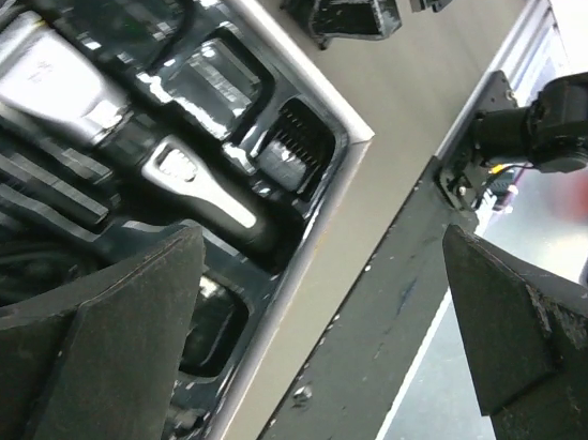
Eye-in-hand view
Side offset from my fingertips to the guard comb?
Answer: left by 1.9 centimeters
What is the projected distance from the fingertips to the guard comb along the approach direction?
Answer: approximately 11.3 centimeters
